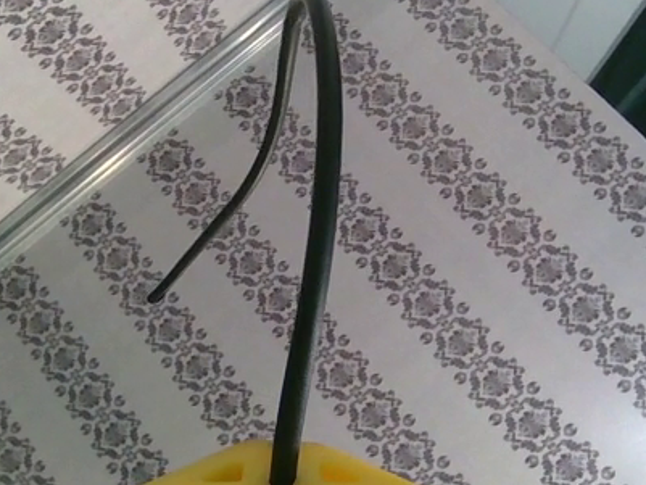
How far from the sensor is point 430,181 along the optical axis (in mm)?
799

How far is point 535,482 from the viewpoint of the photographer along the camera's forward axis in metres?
0.73

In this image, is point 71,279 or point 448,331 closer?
point 448,331

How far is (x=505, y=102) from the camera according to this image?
80.7 cm

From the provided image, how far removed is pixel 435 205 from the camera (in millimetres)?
793

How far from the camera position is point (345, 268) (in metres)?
0.79

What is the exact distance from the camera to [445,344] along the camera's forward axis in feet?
2.50

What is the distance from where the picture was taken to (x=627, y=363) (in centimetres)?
74.0

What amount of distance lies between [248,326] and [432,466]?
271 millimetres

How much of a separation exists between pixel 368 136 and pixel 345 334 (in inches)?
9.93

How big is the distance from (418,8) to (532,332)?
437mm

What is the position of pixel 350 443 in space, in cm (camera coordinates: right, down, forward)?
(3.2, 23.8, 75.2)

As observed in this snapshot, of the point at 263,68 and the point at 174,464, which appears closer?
the point at 174,464

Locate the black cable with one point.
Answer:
(310,257)

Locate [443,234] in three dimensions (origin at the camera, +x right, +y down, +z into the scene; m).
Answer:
(0.146, -0.010, 0.785)

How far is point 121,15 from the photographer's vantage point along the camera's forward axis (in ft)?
2.21

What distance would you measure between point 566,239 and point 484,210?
0.10 m

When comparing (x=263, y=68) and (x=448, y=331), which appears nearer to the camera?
(x=448, y=331)
